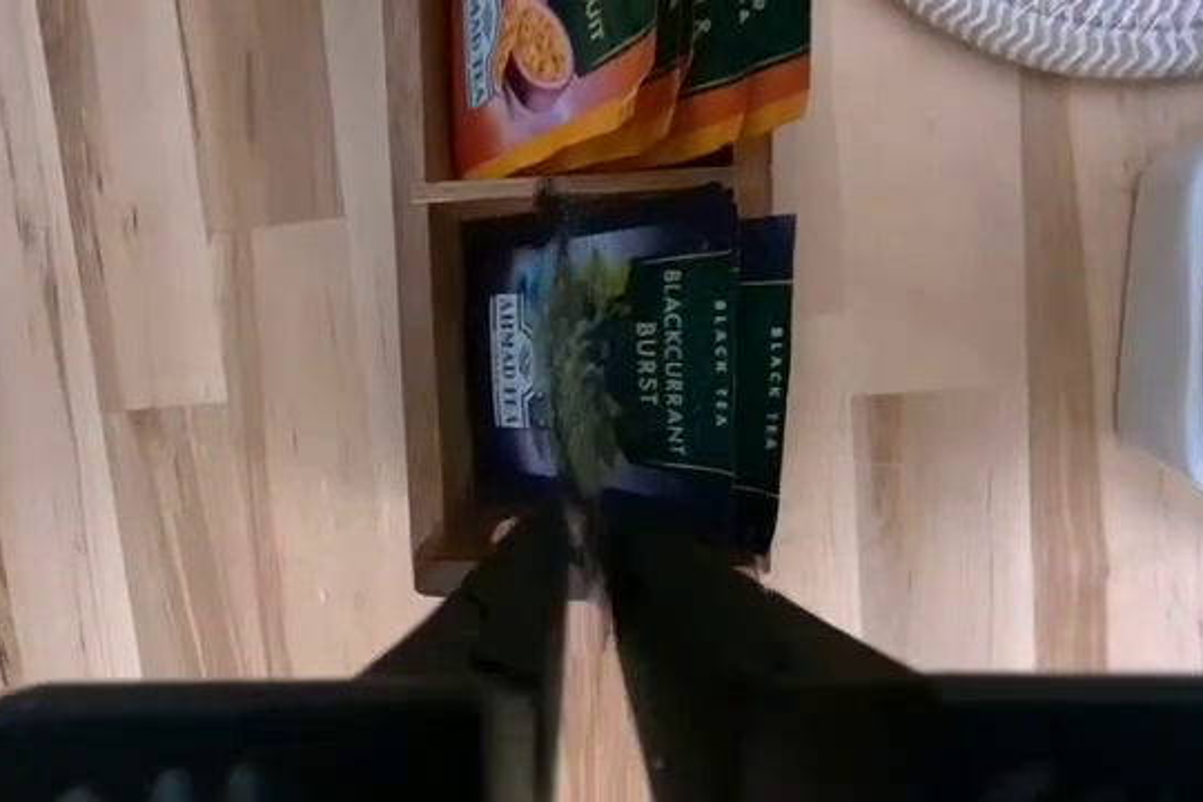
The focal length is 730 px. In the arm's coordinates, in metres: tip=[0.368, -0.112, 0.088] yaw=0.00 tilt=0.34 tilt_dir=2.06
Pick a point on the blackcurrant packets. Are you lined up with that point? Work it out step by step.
Blackcurrant packets: pixel (660, 355)
Spot straight below the gripper: (607, 487)
Gap right in the picture ≈ 0.009 m
Gap up in the picture ≈ 0.026 m
Picture right, in the arm's axes = (cos(yaw), sin(yaw)) = (cos(0.00), sin(0.00)) = (1.000, 0.000)
Picture up, in the arm's axes = (-sin(yaw), cos(yaw)) = (0.000, 1.000)
Move = gap right * picture right + gap up * picture up = 0.009 * (1.000, 0.000) + 0.026 * (0.000, 1.000) = (0.009, 0.026) m
New position = tip + move = (0.368, -0.112) + (0.009, 0.026) = (0.377, -0.086) m
Distance to move = sqrt(0.009^2 + 0.026^2) = 0.028 m
Lined up (within 0.02 m)? 0.028 >= 0.02, so no
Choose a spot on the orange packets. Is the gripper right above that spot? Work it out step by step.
Orange packets: pixel (569, 65)
Spot straight below the gripper: (607, 487)
Gap right in the picture ≈ -0.008 m
Gap up in the picture ≈ 0.079 m
Picture right, in the arm's axes = (cos(yaw), sin(yaw)) = (cos(0.00), sin(0.00)) = (1.000, 0.000)
Picture up, in the arm's axes = (-sin(yaw), cos(yaw)) = (0.000, 1.000)
Move = gap right * picture right + gap up * picture up = -0.008 * (1.000, 0.000) + 0.079 * (0.000, 1.000) = (-0.008, 0.079) m
New position = tip + move = (0.368, -0.112) + (-0.008, 0.079) = (0.360, -0.033) m
Distance to move = sqrt((-0.008)^2 + 0.079^2) = 0.079 m
Lined up (within 0.02 m)? 0.079 >= 0.02, so no
